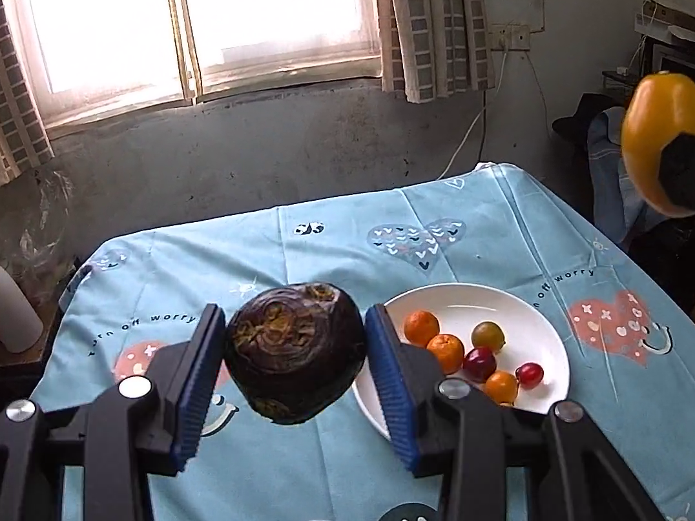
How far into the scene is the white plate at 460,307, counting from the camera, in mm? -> It's 477 millimetres away.
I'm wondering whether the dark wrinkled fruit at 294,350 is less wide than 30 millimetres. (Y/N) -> N
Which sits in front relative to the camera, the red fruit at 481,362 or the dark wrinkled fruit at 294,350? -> The dark wrinkled fruit is nearer the lens.
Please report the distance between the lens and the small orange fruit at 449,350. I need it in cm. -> It's 39.4 centimetres away.
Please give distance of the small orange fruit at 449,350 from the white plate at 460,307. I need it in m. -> Somewhere around 0.099 metres.
